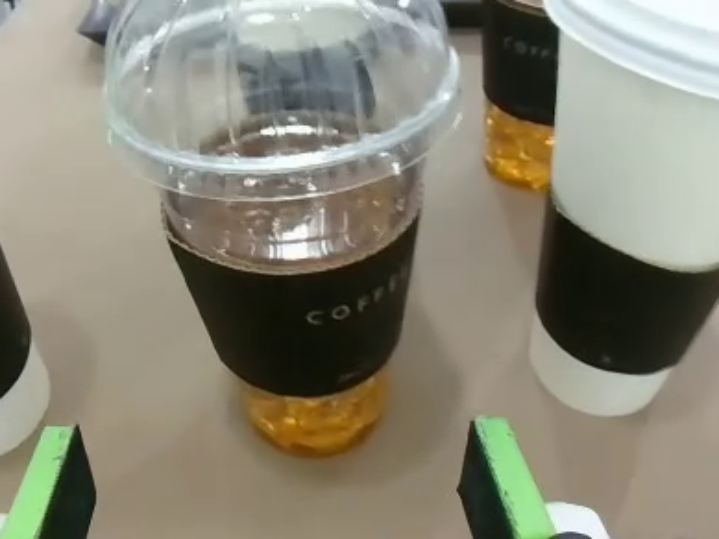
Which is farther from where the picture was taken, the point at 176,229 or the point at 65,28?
the point at 65,28

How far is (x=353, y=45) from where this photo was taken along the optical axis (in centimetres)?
13.9

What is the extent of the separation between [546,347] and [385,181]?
0.444ft

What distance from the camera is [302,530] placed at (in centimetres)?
22.6

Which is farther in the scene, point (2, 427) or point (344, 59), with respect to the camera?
point (2, 427)

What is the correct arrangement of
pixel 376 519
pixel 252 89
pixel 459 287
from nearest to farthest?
pixel 252 89, pixel 376 519, pixel 459 287

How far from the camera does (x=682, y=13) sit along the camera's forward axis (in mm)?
143

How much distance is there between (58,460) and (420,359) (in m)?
0.187

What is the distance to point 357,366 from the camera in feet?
0.664

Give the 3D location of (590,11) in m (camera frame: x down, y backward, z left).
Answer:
(-0.064, -0.155, -0.060)

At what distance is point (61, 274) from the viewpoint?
1.050 feet

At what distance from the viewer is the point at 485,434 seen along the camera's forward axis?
0.127 m

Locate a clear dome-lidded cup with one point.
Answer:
(285,215)

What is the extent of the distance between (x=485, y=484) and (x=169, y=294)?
22.3 cm

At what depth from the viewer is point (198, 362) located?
11.03 inches

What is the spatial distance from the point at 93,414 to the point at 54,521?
6.62 inches

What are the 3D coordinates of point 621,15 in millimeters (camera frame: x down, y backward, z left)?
(-62, -151, -67)

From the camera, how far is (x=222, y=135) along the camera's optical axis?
0.455ft
